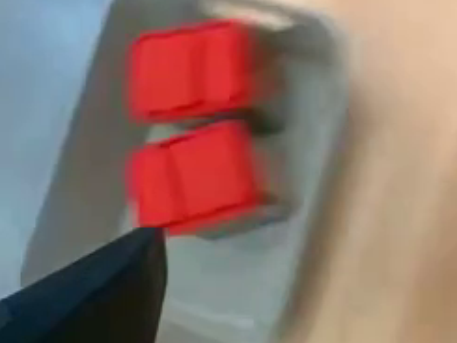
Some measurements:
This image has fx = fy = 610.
the red cap @ column 191, row 81 depth ... 11.9 in
est. length of the red cap @ column 191, row 81 ... 2.6 in
gripper opening for the red cap @ column 191, row 81 ... 1.8 in
